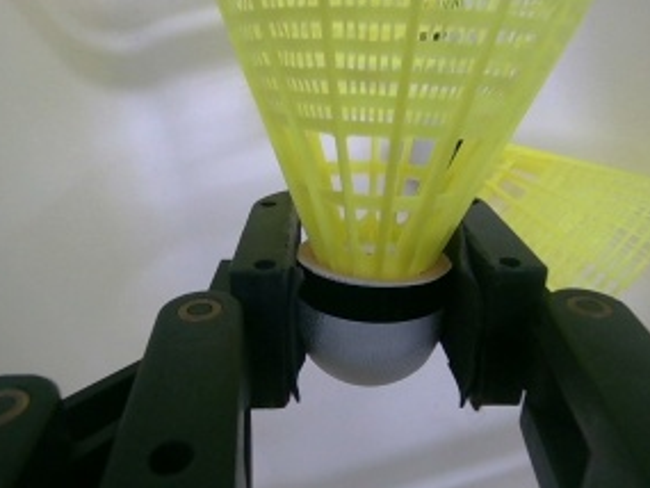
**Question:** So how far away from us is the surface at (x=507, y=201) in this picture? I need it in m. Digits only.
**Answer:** 0.136

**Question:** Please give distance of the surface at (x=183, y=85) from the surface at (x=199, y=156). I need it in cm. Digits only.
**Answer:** 2.5

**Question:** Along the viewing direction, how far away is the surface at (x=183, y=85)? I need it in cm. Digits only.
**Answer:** 17.3

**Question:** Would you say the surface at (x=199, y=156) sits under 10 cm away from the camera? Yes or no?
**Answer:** no

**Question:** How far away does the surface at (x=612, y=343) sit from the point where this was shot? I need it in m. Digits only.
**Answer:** 0.068

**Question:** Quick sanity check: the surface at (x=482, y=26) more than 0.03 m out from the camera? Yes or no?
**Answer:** yes

